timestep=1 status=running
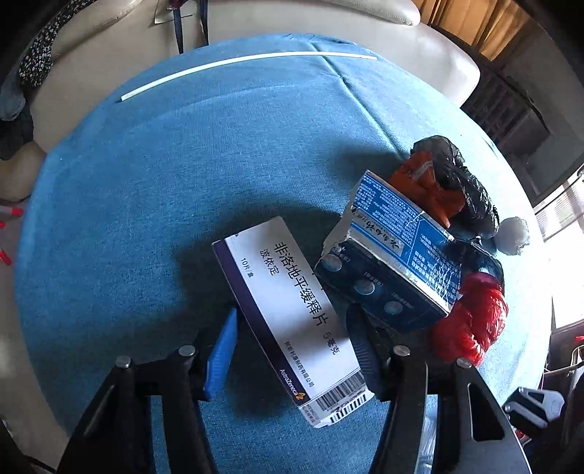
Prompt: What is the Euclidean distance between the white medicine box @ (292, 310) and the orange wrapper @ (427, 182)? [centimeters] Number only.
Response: 14.0

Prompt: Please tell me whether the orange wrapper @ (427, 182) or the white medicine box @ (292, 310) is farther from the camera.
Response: orange wrapper

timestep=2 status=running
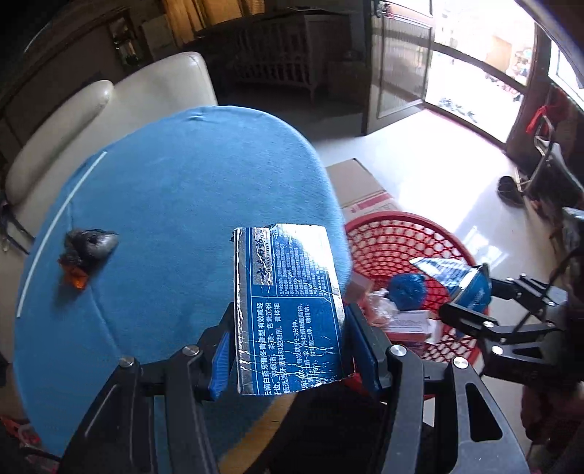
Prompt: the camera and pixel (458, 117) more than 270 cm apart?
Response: No.

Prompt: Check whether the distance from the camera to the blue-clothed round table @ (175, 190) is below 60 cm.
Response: Yes.

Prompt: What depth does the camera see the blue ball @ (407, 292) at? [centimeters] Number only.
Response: 29.3

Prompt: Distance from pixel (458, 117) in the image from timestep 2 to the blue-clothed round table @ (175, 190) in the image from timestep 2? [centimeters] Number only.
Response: 240.0

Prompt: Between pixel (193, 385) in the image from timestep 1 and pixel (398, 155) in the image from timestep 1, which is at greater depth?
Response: pixel (398, 155) in the image from timestep 1

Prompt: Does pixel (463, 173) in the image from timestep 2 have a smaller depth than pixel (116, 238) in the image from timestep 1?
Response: No.

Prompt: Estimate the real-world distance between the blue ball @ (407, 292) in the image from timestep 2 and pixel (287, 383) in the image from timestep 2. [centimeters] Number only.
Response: 27.1

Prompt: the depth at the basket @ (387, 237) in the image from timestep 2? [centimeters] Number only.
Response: 30.7

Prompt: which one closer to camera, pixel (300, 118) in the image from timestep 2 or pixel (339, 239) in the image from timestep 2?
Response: pixel (339, 239) in the image from timestep 2

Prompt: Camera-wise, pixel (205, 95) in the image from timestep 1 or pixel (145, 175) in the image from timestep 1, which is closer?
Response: pixel (145, 175) in the image from timestep 1

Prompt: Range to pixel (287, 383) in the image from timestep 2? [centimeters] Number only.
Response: 8.4

